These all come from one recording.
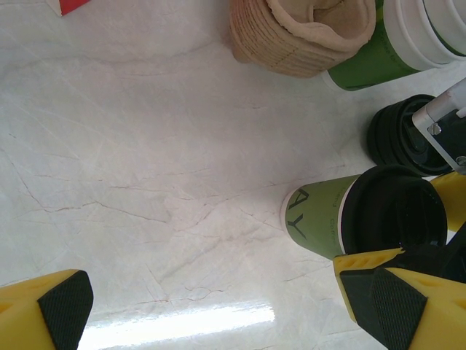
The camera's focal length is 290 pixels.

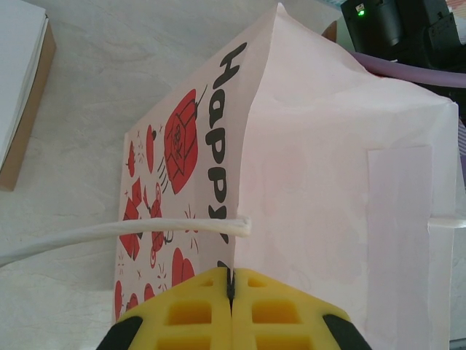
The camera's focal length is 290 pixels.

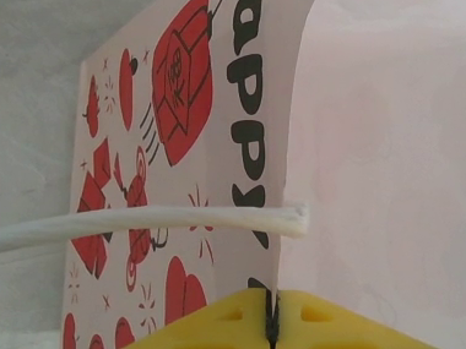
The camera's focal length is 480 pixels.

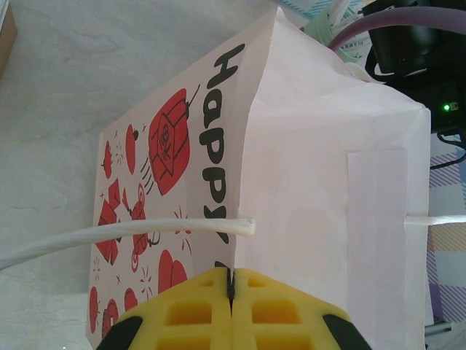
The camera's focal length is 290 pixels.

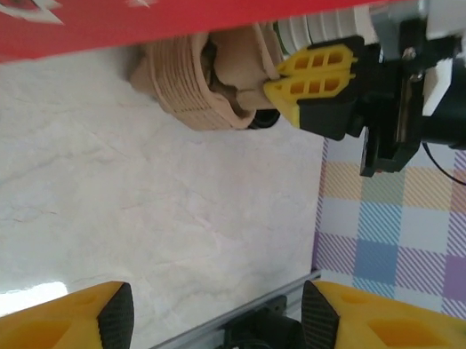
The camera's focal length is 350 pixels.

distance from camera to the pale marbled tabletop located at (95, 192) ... 30.6 cm
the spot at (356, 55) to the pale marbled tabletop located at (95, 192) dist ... 23.6 cm
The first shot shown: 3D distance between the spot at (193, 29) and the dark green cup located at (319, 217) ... 20.5 cm
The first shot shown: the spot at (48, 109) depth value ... 22.0 cm
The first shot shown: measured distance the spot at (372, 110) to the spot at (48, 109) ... 34.6 cm
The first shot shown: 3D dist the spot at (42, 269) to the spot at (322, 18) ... 30.6 cm
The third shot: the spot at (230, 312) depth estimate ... 8.2 cm
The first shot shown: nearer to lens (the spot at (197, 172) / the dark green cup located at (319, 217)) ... the dark green cup located at (319, 217)
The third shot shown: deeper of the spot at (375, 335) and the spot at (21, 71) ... the spot at (21, 71)
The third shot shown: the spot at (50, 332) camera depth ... 37.1 cm
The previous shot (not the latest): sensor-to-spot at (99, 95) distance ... 40.3 cm
